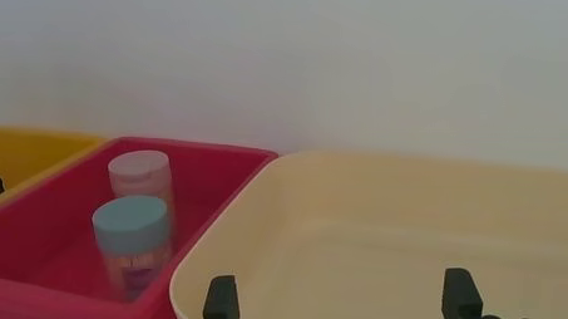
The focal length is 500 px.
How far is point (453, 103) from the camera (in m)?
0.421
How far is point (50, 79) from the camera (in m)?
0.514
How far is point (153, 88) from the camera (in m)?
0.490
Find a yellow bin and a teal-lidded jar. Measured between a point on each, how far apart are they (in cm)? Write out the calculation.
Yellow bin: pixel (21, 153), depth ≈ 52.7 cm
Teal-lidded jar: pixel (131, 225), depth ≈ 32.4 cm
Offset across the image ≈ 20.5 cm
Depth offset = 52.7 − 32.4 = 20.3 cm
Total distance = √(offset across the image² + depth offset²) = √(20.5² + 20.3²) = 28.9 cm
